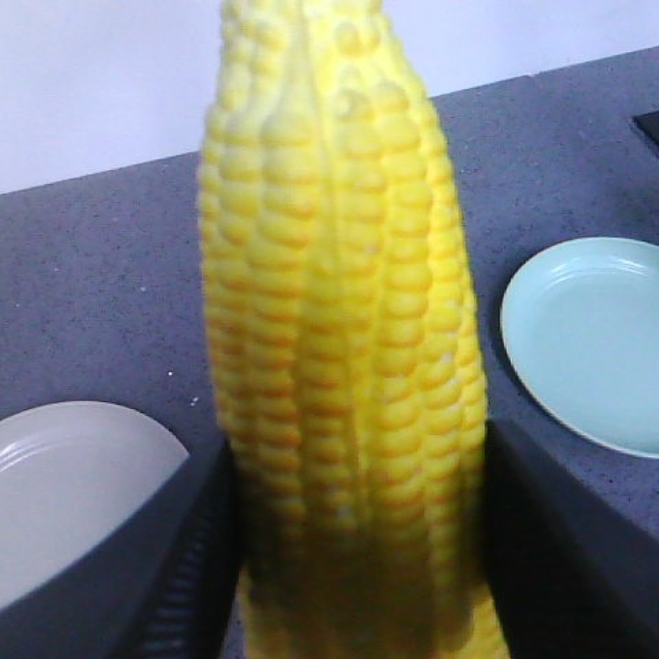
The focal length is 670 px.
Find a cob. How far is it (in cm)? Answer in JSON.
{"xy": [341, 308], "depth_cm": 9.1}
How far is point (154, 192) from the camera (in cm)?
58.5
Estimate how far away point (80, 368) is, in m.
0.483
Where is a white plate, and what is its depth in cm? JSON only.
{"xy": [39, 486], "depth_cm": 42.3}
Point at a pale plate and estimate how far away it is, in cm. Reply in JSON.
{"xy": [630, 343], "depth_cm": 49.7}
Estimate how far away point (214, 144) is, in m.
0.092
